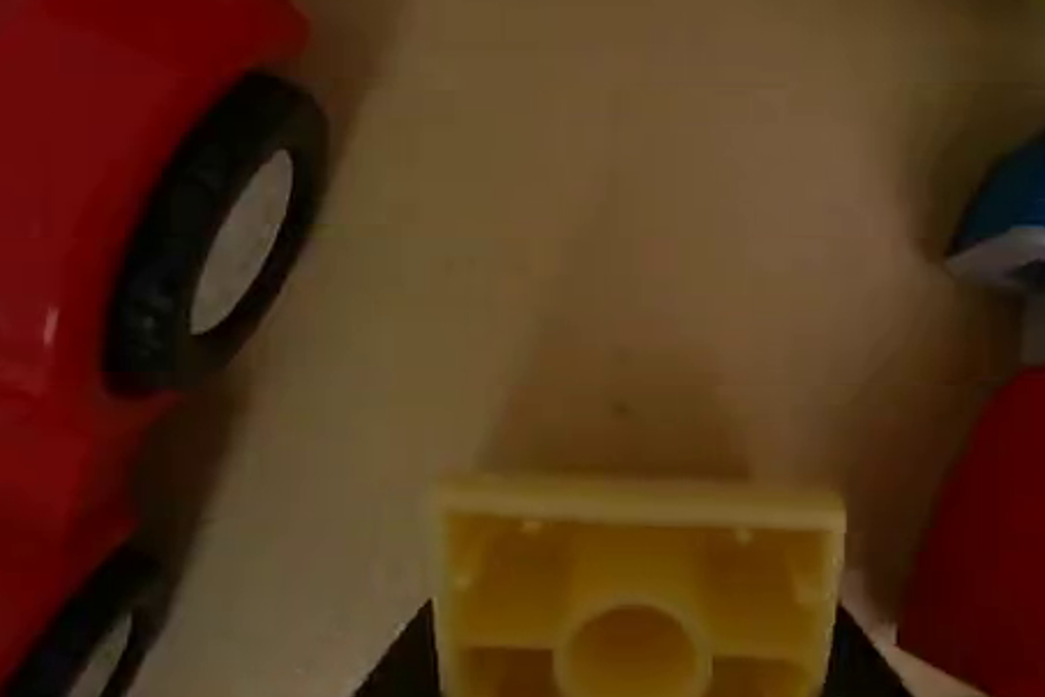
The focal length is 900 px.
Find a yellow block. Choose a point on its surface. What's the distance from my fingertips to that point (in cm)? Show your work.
Where the fingertips would meet: at (628, 647), depth ~ 9.5 cm
Yellow block: at (633, 665), depth ~ 7.1 cm
Forward = object depth - fingertip depth = 7.1 - 9.5 = -2.4 cm
Right of the fingertips ~ 0.0 cm
Down from the fingertips ~ -0.7 cm
Straight-line distance = sqrt(forward**2 + right**2 + down**2) = sqrt((-2.4)**2 + 0.0**2 + (-0.7)**2) = 2.5 cm
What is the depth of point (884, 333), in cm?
9.1
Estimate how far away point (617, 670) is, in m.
0.071
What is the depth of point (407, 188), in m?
0.087
